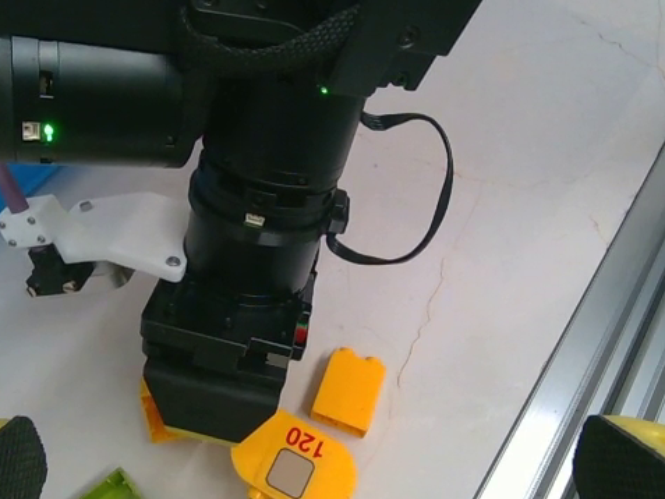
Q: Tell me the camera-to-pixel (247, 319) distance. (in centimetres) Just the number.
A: 21
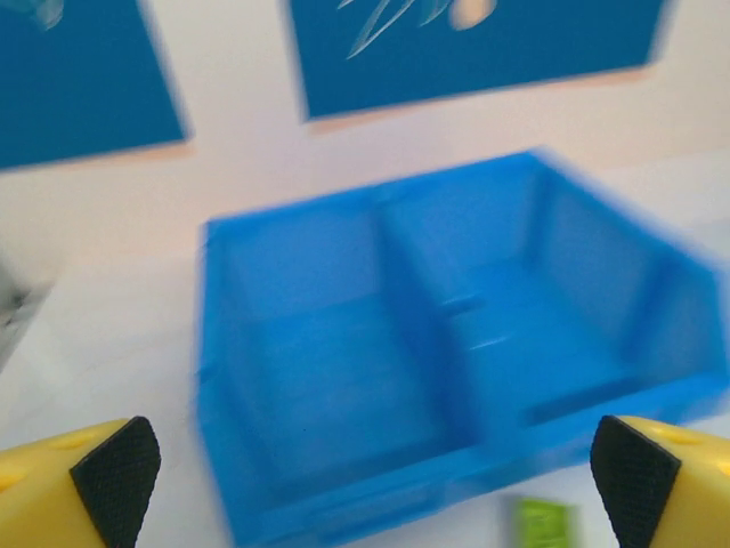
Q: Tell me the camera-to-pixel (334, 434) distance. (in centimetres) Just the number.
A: 32
